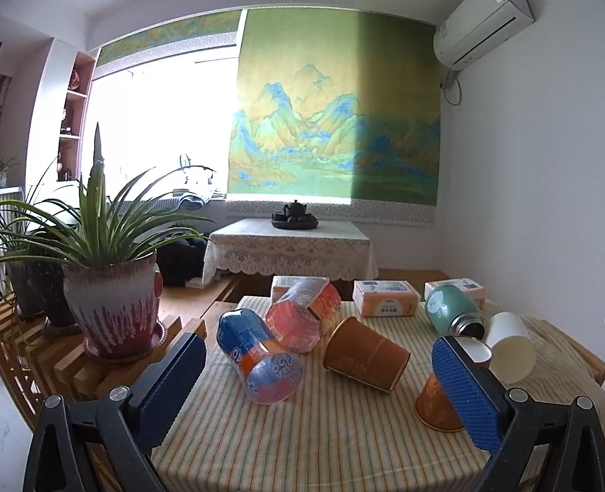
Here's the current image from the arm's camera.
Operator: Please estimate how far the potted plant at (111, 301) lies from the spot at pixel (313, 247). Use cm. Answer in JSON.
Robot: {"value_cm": 94.8}
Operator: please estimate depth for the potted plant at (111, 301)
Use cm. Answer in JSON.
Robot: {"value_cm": 28.0}
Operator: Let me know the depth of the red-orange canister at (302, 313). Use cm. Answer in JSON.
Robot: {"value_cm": 34.5}
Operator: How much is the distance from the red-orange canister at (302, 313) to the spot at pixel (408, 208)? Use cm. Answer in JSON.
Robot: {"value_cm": 169.1}
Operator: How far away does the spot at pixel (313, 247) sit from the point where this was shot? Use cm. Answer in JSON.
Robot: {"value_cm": 118.1}
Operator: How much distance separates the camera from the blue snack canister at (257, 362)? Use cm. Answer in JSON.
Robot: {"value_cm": 24.6}
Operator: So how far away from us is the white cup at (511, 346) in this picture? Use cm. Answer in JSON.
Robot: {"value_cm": 25.5}
